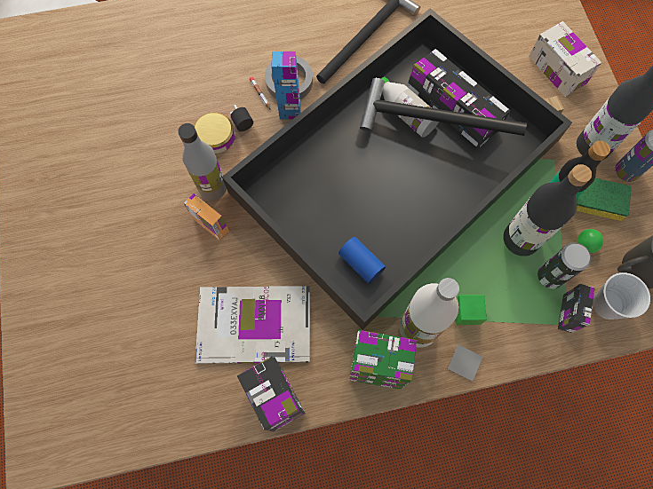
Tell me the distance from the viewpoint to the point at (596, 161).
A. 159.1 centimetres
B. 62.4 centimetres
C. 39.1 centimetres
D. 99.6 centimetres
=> D
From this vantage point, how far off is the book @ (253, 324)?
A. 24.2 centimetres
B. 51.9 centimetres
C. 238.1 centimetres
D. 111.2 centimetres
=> D
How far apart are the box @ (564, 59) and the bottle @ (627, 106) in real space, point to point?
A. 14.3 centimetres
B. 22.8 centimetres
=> B
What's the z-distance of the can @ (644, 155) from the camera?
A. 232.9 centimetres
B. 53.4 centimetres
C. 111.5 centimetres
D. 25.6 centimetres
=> C
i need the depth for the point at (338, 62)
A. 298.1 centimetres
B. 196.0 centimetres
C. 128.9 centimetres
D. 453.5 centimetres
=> C
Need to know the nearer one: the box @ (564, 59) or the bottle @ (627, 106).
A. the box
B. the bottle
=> B
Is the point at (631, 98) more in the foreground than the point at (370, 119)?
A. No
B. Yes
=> B
